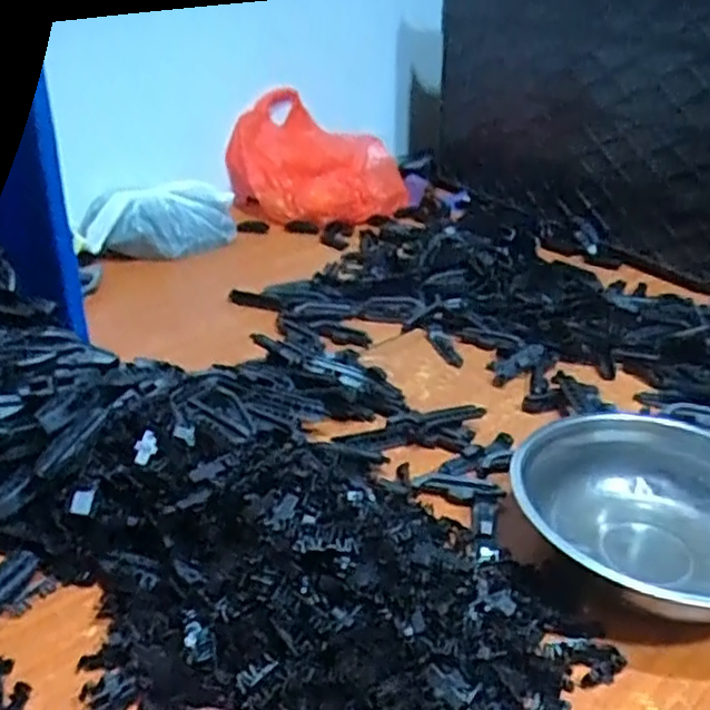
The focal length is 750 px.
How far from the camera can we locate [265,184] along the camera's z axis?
1.223 meters

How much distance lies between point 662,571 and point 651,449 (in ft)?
0.341

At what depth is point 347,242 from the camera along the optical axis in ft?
3.675

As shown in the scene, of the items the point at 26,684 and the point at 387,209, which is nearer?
the point at 26,684

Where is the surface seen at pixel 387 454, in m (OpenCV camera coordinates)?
(0.029, 0.087, 0.651)

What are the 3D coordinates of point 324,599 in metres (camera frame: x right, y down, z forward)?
(-0.018, 0.142, 0.434)

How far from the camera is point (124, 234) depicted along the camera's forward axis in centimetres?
102.9

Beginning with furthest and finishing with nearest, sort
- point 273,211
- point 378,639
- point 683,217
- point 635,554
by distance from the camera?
point 273,211 > point 683,217 > point 635,554 > point 378,639

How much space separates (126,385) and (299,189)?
0.689 m

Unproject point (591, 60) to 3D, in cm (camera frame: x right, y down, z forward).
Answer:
(33.0, -41.0, 104.3)

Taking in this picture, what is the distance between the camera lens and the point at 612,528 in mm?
578

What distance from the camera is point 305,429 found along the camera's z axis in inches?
26.54

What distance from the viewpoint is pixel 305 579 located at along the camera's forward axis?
17.30 inches

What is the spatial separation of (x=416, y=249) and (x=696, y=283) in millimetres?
382

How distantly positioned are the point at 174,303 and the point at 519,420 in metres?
0.478

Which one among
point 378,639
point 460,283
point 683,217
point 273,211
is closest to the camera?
point 378,639

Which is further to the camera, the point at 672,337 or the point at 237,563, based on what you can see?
the point at 672,337

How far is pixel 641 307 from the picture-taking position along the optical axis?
921mm

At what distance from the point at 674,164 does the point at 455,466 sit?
651 mm

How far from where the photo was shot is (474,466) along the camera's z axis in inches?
24.86

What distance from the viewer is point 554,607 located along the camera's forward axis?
0.495m

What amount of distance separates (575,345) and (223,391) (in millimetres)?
384

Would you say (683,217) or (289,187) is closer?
(683,217)
